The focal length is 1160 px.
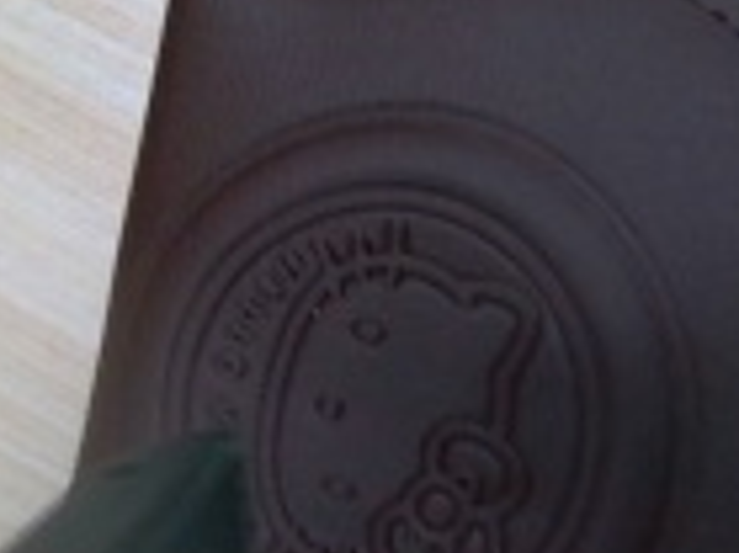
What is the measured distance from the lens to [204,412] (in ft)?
0.424

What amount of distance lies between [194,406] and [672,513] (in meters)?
0.053

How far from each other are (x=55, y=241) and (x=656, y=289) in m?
0.098

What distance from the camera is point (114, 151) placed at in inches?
6.86

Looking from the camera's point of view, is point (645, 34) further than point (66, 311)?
No

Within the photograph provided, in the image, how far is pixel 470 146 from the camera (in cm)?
11.9

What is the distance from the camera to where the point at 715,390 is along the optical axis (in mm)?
106

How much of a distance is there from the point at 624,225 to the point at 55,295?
0.095 metres

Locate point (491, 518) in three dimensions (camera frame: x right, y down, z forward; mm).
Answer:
(12, 24, 113)

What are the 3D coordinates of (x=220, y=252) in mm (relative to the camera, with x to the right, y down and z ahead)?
(-15, -2, 130)

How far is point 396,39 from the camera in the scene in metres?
0.124

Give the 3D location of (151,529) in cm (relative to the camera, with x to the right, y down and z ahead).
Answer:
(-1.4, 1.7, 8.0)

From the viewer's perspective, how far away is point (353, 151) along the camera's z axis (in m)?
0.125

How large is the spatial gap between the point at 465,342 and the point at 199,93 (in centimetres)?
4.1

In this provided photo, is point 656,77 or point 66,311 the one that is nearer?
point 656,77

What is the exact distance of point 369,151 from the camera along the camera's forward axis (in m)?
0.124

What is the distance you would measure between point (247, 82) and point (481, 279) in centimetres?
3.5

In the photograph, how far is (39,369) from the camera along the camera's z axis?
176 mm

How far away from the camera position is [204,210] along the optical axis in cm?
13.2
